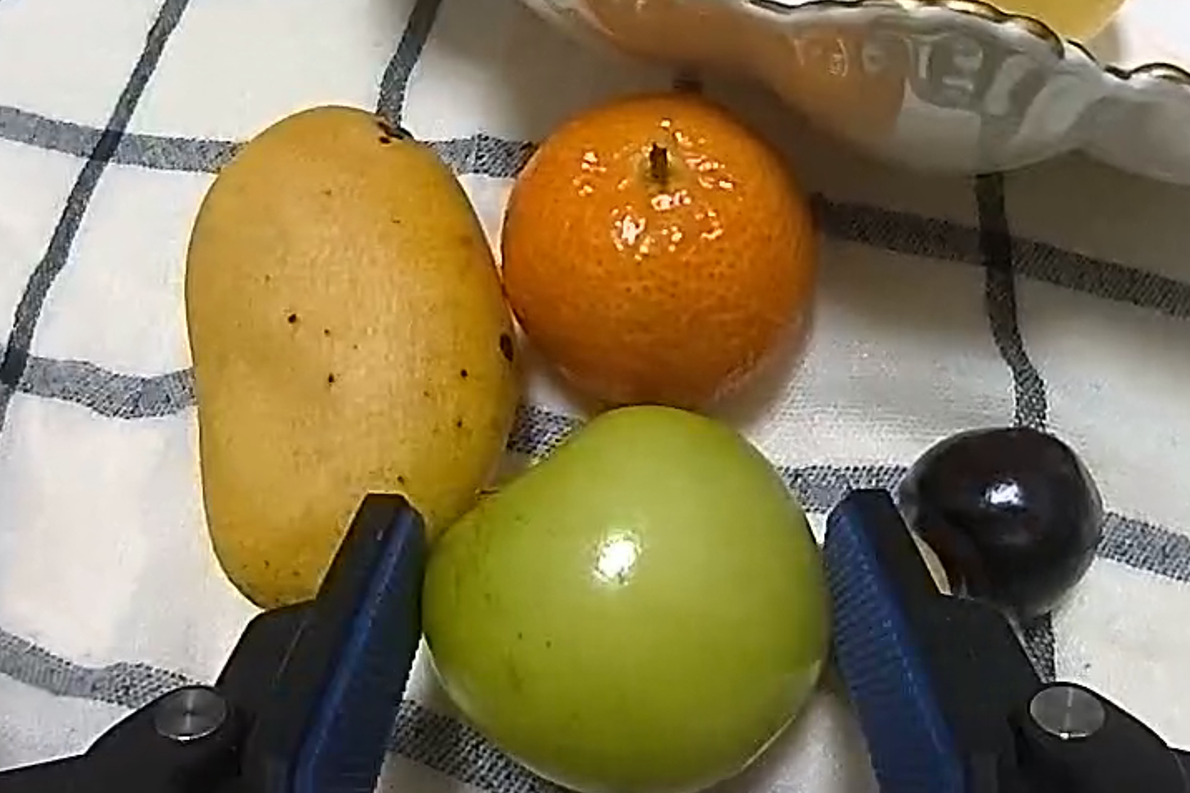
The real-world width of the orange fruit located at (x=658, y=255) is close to four centimetres.
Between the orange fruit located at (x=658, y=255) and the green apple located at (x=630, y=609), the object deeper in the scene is the orange fruit.
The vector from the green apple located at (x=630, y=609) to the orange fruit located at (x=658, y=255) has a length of five centimetres.
